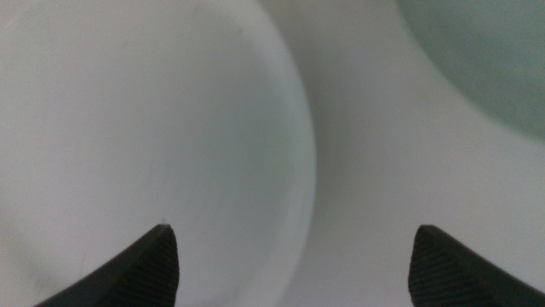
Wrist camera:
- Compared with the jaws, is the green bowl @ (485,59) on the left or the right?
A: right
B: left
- A
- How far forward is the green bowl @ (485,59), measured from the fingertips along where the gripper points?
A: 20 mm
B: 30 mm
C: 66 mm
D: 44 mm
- C
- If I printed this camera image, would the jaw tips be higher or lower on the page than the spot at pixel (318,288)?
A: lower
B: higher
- B
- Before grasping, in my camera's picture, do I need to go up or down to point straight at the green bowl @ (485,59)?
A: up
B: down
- A
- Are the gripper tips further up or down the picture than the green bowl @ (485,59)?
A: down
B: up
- A
